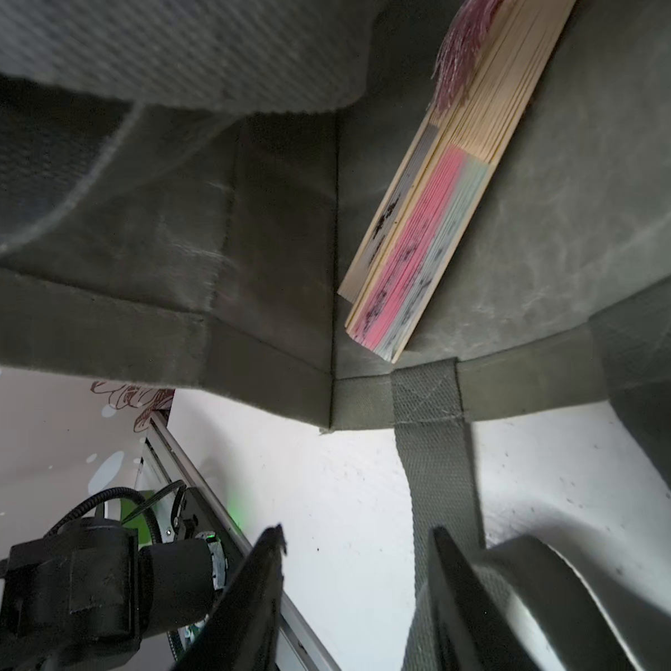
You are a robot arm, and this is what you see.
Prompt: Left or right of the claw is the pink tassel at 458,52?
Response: Right.

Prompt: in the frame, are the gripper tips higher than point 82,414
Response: No.

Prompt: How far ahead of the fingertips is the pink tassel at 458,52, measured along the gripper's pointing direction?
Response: 17.4 cm.

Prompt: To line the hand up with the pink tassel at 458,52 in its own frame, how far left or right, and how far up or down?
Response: 5.3 cm to the right / 12.2 cm up.

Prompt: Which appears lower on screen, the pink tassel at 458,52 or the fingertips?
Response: The fingertips.

